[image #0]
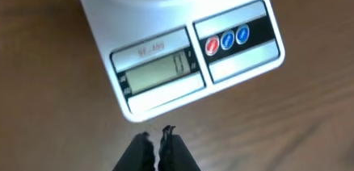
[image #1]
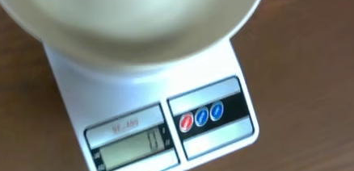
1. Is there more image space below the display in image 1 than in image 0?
no
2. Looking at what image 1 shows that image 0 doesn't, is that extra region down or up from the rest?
up
